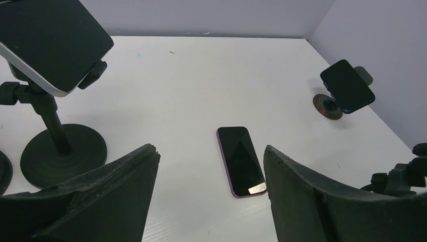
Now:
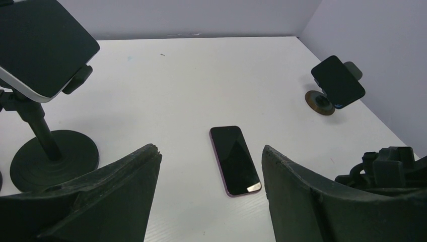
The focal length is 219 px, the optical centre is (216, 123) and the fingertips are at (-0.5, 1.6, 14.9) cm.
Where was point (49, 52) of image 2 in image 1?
[66, 46]
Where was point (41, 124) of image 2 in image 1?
[53, 117]
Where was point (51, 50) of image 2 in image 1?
[68, 45]
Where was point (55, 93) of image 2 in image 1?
[71, 88]
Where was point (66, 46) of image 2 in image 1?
[83, 41]
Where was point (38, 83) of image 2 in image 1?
[55, 78]
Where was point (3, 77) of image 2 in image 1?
[22, 70]
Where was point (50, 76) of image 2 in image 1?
[67, 70]
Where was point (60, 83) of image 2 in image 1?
[76, 78]
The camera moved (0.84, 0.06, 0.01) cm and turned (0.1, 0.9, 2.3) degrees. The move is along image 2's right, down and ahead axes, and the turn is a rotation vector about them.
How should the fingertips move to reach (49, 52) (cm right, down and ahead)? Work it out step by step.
Same point in image 1: (66, 46)
Lens distortion: small
Corrected for the turn = (66, 46) rotated by (-0.1, -0.9, -2.3) degrees = (58, 52)
Parallax in x = 58 − 49 = 9 px, too small to triangulate
Estimated depth ≈ 19.4 cm
Right of the camera ≈ -15.0 cm
Down from the camera ≈ -6.4 cm
Offset = (right, down, depth) − fingertips = (-15.0, -6.4, 19.4) − (-0.5, 1.6, 14.9) = (-14.5, -8.0, 4.5) cm
Between the fingers? no
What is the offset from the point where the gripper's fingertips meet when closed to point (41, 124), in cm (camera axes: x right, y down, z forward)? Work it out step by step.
Same point in image 1: (53, 117)
Lens distortion: small
Corrected for the turn = (53, 117) rotated by (-0.1, -0.9, -2.3) degrees = (47, 124)
Parallax in x = 47 − 41 = 6 px, too small to triangulate
Estimated depth ≈ 25.8 cm
Right of the camera ≈ -21.0 cm
Down from the camera ≈ 0.1 cm
Offset = (right, down, depth) − fingertips = (-21.0, 0.1, 25.8) − (-0.5, 1.6, 14.9) = (-20.5, -1.5, 10.9) cm
Between the fingers? no
